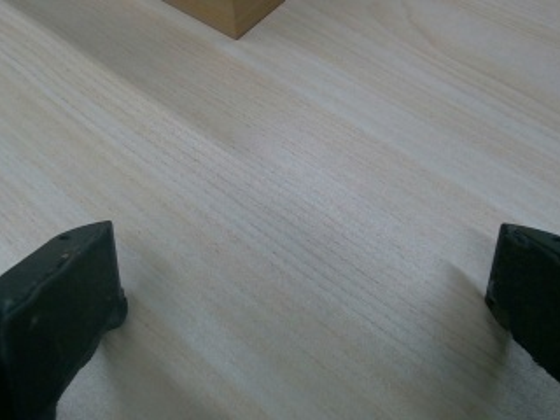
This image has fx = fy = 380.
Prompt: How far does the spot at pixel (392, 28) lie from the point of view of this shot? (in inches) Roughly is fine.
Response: 6

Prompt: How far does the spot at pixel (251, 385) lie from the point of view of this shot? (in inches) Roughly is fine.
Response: 4

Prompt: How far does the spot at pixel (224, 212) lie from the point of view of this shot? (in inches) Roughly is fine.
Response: 4

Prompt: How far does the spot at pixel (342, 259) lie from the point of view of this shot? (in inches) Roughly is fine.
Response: 4

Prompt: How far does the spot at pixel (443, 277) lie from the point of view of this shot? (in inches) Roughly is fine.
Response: 4

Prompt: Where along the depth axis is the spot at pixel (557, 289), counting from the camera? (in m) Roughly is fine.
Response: 0.07

